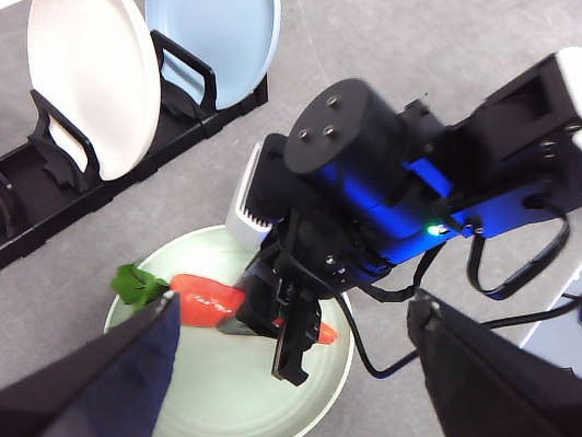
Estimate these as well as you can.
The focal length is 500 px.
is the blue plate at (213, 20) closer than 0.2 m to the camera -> No
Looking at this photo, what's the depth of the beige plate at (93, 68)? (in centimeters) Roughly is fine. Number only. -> 48
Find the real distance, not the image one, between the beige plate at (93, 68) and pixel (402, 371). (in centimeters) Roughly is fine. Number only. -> 40
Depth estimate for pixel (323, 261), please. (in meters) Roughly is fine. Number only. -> 0.30
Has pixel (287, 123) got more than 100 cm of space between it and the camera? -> No
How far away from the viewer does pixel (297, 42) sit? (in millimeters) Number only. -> 661
